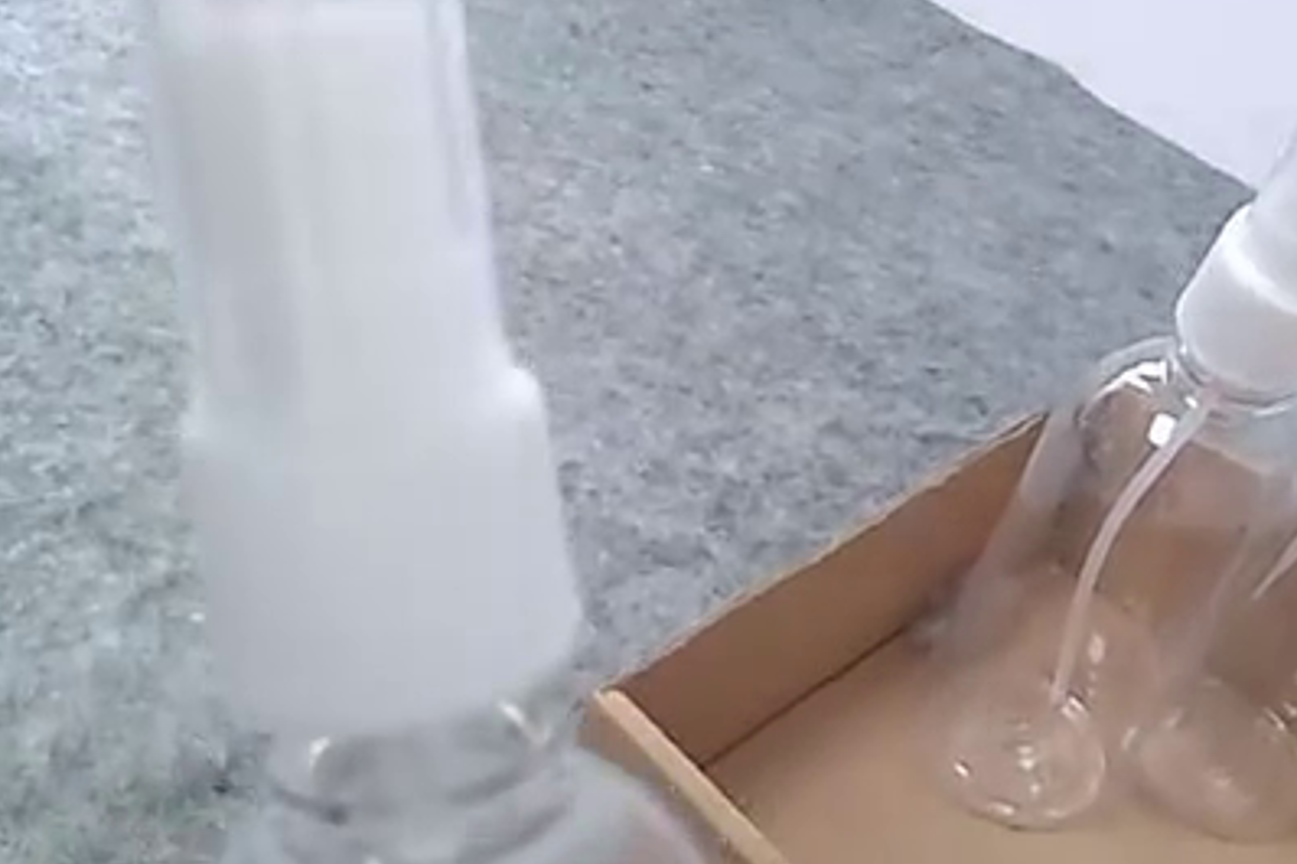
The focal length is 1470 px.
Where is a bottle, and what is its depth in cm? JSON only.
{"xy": [1174, 467], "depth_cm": 23.8}
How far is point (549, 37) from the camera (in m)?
0.488
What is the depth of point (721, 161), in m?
0.450
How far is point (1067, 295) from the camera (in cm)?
42.3
